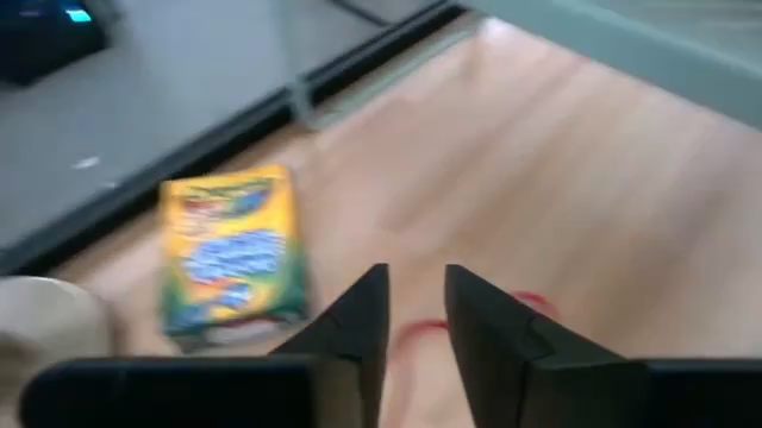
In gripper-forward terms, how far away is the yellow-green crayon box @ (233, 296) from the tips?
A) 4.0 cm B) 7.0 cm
B
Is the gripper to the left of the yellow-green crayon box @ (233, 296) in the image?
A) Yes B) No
B
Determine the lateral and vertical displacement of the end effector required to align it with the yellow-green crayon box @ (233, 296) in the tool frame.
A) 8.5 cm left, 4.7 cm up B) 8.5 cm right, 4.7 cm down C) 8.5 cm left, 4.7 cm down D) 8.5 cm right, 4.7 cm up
C
